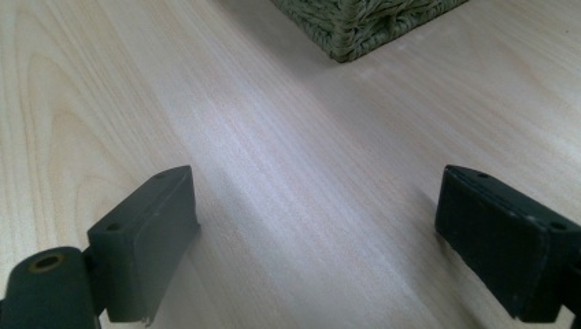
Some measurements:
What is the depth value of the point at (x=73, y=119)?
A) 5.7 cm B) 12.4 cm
B)
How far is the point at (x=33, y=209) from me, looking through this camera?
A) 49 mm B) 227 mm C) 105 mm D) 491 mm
C)
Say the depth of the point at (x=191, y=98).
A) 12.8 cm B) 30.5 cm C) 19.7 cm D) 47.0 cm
A)
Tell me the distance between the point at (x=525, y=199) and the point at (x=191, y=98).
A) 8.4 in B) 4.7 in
B)
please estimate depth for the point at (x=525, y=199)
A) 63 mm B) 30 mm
A)
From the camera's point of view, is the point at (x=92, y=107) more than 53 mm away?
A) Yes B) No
A)
